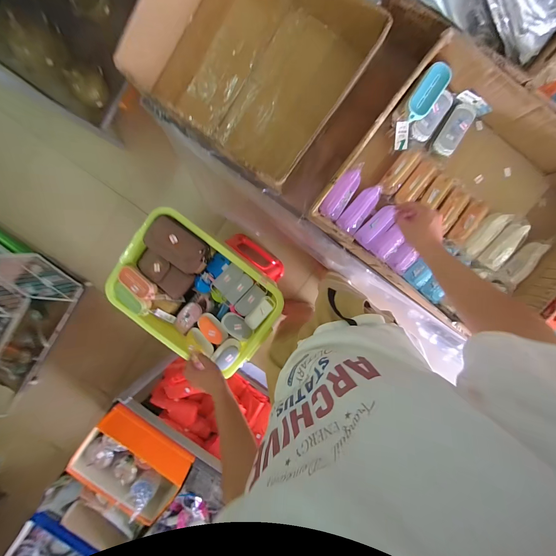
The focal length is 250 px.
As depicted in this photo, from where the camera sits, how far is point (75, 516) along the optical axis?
2.761 ft

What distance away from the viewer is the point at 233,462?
523mm

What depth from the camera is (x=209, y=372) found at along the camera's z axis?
2.180 feet

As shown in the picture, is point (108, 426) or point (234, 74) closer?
point (234, 74)

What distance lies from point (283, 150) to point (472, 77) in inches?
18.76

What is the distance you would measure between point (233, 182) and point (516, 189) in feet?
3.410

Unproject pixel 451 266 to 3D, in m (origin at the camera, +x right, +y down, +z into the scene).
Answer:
(0.339, -0.023, 0.482)

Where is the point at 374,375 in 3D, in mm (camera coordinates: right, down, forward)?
(127, 128, 324)

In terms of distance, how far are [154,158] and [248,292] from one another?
151.1 cm

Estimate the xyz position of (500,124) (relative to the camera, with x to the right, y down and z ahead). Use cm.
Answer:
(59.2, -40.7, 65.5)

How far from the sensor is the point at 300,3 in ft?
2.082

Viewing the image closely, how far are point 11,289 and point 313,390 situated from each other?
1.703 m

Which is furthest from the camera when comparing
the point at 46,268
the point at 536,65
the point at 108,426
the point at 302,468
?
the point at 46,268

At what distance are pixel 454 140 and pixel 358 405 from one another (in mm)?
717

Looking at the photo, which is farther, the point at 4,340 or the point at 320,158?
the point at 4,340

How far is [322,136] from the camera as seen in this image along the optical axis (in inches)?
26.99

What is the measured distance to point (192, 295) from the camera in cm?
86.2

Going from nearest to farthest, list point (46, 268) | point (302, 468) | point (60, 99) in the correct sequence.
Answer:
point (302, 468), point (60, 99), point (46, 268)

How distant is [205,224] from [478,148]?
1.198m

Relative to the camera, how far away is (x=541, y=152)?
62.7 cm

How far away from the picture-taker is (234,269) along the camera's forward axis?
0.795m

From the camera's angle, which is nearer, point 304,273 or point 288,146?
point 288,146

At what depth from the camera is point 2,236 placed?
145.1cm
